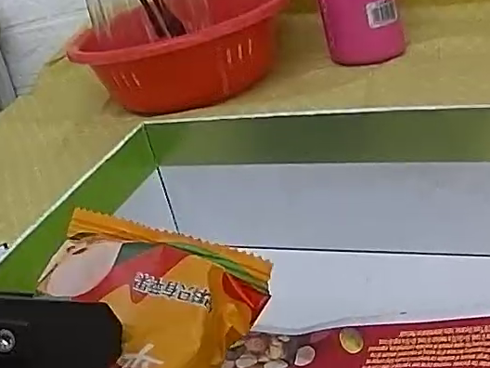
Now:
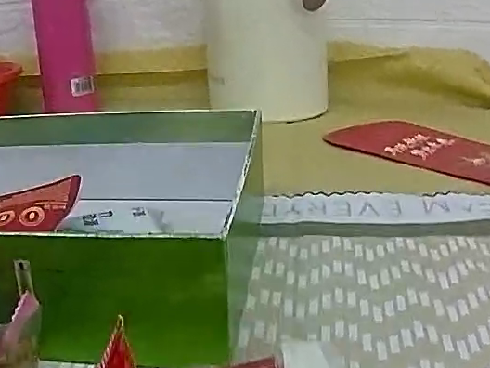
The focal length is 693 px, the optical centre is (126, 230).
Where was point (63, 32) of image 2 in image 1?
out of view
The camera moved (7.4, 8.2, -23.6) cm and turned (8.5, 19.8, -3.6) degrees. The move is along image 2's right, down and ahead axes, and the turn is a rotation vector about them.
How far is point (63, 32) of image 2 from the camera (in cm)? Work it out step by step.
Same point in image 1: out of view, so can't triangulate
Estimated depth ≈ 75.3 cm
